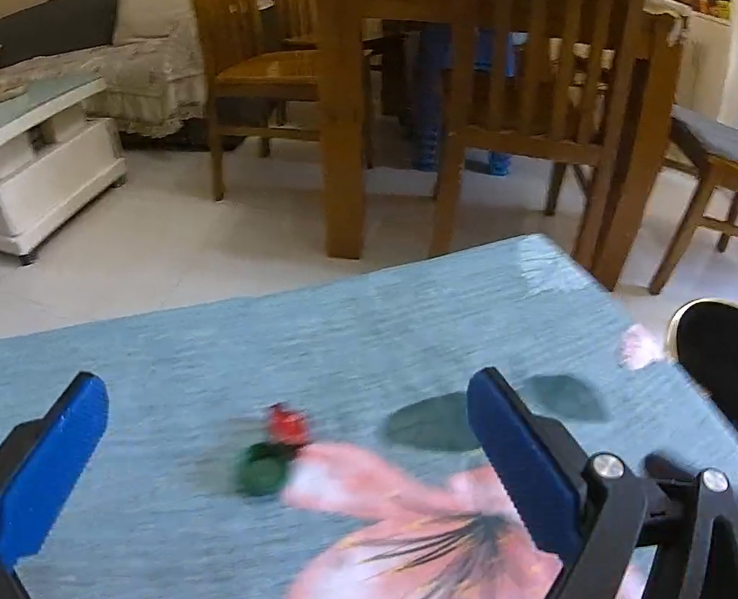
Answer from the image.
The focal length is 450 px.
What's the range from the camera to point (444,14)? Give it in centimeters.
73.4 centimeters
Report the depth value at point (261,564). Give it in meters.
0.204 meters
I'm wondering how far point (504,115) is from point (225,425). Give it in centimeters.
81.5 centimeters
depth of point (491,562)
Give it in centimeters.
21.0 centimeters
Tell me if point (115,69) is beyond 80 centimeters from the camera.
Yes
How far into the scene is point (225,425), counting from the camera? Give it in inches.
10.5 inches
